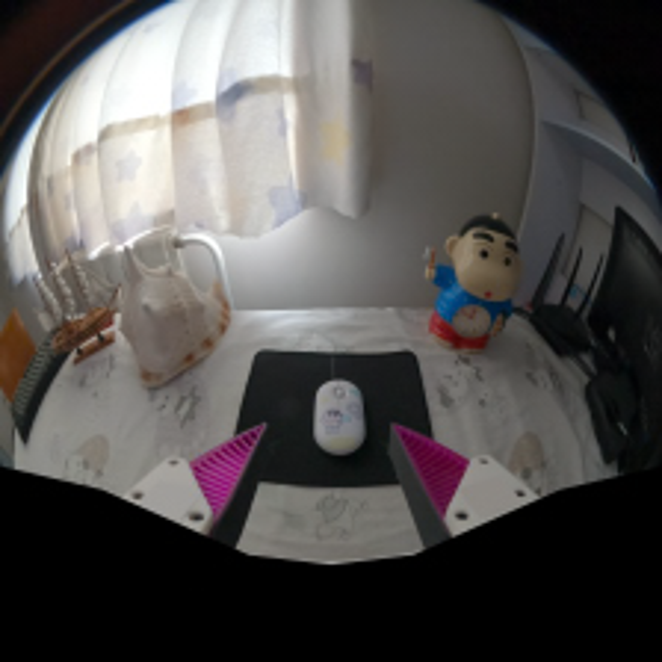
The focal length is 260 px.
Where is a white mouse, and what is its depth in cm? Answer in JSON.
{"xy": [338, 406], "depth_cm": 30.0}
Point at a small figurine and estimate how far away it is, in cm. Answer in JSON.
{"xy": [471, 305], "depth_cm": 35.1}
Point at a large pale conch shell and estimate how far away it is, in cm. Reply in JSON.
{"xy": [169, 326], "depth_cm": 30.9}
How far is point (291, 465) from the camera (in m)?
0.27
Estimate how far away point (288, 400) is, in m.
0.33
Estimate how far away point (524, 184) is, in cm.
46.3
